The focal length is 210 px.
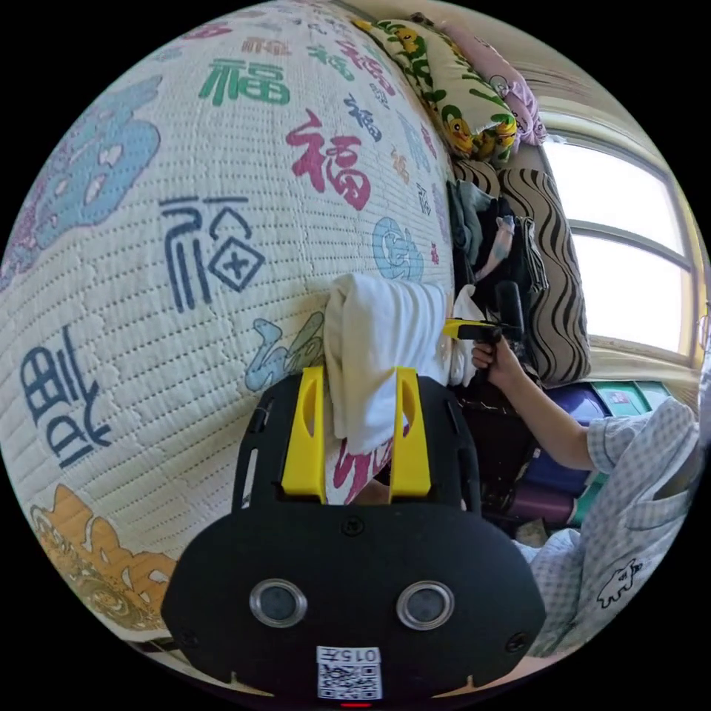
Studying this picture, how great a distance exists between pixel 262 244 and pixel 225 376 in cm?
7.6

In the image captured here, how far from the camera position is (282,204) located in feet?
0.335

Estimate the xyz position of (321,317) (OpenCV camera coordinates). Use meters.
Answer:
(-0.025, -0.032, 0.143)

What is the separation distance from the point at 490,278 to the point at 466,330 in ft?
1.099

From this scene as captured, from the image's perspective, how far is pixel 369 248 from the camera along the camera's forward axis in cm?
17.4

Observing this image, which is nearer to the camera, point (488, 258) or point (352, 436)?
point (352, 436)

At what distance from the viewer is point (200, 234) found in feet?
0.236

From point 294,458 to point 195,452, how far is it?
0.210 ft

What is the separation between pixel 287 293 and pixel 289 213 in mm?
53

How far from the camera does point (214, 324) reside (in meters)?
0.088

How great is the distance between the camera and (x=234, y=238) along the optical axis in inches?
3.40

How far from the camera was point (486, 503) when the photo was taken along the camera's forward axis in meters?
0.605

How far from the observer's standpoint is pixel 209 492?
0.088m

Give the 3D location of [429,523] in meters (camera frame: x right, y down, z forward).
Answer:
(0.020, 0.044, 0.045)

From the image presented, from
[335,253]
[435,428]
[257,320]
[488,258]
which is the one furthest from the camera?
[488,258]

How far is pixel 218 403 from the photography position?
94mm

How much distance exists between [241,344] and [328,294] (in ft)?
0.236

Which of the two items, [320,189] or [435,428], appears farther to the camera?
[320,189]

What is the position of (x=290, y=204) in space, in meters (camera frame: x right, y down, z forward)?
(-0.043, -0.102, 0.106)

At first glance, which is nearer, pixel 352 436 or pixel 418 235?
pixel 352 436

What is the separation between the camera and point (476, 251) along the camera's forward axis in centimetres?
46.3

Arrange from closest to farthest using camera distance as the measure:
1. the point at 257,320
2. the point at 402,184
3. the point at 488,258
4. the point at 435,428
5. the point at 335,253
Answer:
the point at 435,428, the point at 257,320, the point at 335,253, the point at 402,184, the point at 488,258

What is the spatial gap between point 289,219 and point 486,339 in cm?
34.3
